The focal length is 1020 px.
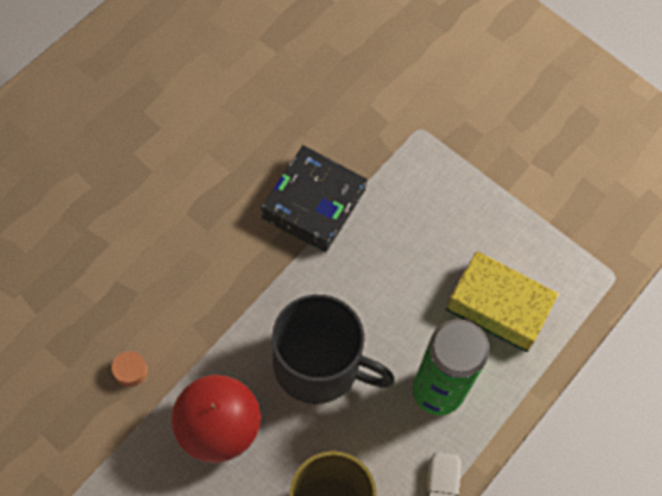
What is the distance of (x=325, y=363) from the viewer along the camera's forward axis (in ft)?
3.270

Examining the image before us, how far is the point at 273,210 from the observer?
1036 mm

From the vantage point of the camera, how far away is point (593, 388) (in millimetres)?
1682

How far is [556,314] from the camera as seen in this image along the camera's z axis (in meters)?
1.033

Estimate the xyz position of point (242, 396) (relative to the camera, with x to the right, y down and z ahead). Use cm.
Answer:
(-7.9, 13.3, 91.7)

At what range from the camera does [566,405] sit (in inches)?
65.64

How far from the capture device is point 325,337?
1008mm

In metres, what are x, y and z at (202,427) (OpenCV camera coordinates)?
(-0.113, 0.157, 0.898)

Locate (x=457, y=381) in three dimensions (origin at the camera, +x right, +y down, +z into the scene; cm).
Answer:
(11.0, 11.6, 87.6)

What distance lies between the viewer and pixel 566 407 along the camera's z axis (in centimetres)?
166.6

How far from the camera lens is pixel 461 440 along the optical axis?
3.193 ft

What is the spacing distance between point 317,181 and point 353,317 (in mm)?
170

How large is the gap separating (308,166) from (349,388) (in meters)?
0.232

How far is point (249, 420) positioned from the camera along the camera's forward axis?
2.993 ft
